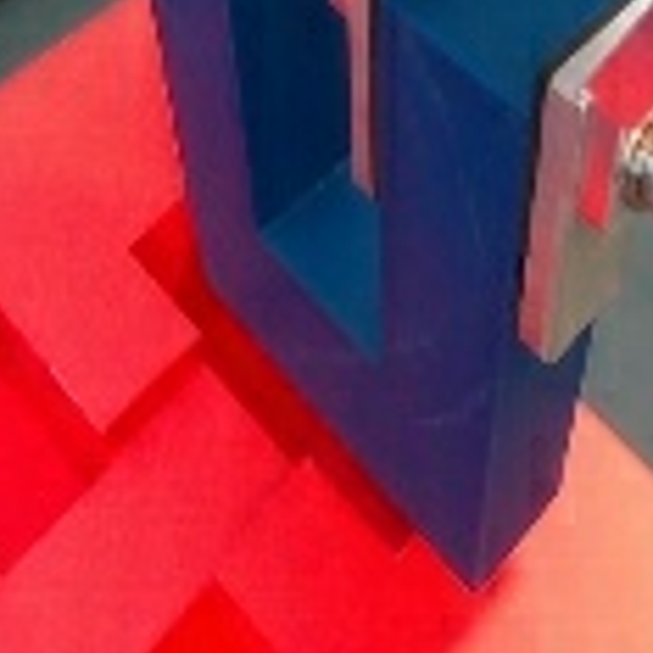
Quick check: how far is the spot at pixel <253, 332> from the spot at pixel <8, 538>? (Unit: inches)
4 in.
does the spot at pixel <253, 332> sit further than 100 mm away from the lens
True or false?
True.
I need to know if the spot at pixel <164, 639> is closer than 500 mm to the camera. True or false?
True.
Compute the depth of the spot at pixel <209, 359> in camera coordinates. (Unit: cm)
29 cm.
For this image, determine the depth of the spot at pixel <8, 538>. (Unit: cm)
26 cm.
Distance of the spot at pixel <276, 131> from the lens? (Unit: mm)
192 mm.
